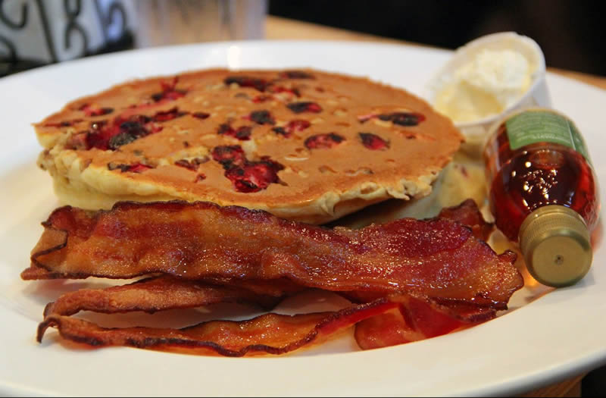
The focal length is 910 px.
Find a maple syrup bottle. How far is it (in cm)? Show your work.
Position in the image: (544, 192)
Opposite edges: (523, 110), (566, 284)
Size in pixels = √((566 − 523)² + (284 − 110)²) = 179 px
Real size ≈ 5.9 cm
Distance = focal length × real size / size in pixels = 910 × 5.9 / 179 = 30.0 cm
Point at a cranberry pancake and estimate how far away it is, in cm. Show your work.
Position in the image: (247, 142)
Opposite edges: (41, 142), (459, 142)
Size in pixels = 459 − 41 = 418 px
Real size ≈ 15.1 cm
Distance = focal length × real size / size in pixels = 910 × 15.1 / 418 = 32.9 cm
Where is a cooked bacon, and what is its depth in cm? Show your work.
Position in the image: (276, 251)
Opposite edges: (45, 236), (518, 274)
Size in pixels = √((518 − 45)² + (274 − 236)²) = 475 px
Real size ≈ 14.8 cm
Distance = focal length × real size / size in pixels = 910 × 14.8 / 475 = 28.4 cm
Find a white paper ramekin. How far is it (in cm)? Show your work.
Position in the image: (468, 54)
Opposite edges: (454, 123), (539, 47)
Size in pixels = √((539 − 454)² + (123 − 47)²) = 114 px
Real size ≈ 5.0 cm
Distance = focal length × real size / size in pixels = 910 × 5.0 / 114 = 39.9 cm
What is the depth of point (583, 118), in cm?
39.8
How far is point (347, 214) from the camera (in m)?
0.311
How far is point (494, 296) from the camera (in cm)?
27.6
